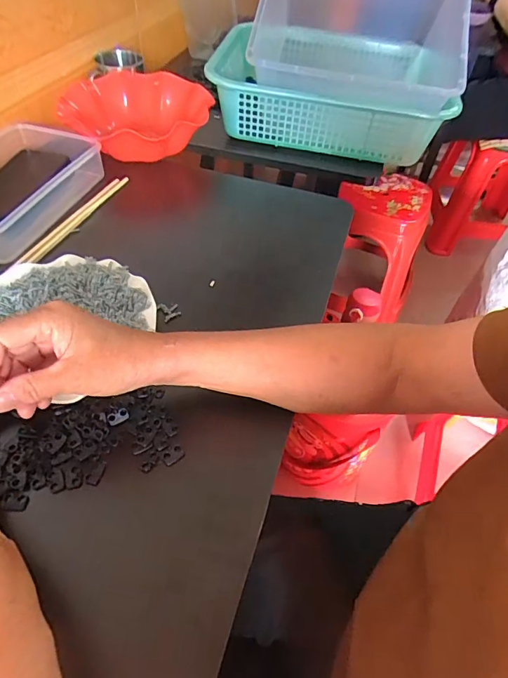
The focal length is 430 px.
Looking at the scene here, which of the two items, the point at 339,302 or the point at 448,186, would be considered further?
the point at 448,186

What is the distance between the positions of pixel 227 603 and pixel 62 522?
136 mm

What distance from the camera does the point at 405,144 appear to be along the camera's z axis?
0.652 metres

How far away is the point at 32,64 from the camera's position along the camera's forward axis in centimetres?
67.5

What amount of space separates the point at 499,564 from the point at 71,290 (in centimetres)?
41.9

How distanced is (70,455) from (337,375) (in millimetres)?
229

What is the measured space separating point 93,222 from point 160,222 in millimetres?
88

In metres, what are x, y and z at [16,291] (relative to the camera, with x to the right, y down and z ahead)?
(-0.238, -0.048, 0.429)

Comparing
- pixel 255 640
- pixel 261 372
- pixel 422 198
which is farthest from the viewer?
pixel 422 198

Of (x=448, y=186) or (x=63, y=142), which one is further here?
(x=448, y=186)

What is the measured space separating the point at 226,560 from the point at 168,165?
566 millimetres

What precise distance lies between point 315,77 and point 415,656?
0.643 m

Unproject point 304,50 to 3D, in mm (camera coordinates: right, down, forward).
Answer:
(99, -568, 841)

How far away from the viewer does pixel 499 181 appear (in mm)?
1791

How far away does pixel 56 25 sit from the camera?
26.17 inches

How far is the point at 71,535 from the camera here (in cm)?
31.5

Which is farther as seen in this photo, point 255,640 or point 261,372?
point 255,640

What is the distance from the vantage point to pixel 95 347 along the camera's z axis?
0.298m

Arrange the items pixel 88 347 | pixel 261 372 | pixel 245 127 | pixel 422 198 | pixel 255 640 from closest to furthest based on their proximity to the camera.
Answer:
pixel 88 347, pixel 261 372, pixel 255 640, pixel 245 127, pixel 422 198

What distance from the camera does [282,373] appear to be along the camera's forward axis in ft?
1.164

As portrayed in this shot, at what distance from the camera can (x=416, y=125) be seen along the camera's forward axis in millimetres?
624

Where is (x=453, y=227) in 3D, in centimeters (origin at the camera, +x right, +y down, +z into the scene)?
(79.0, -44.0, 169.2)

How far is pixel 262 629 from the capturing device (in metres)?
0.415
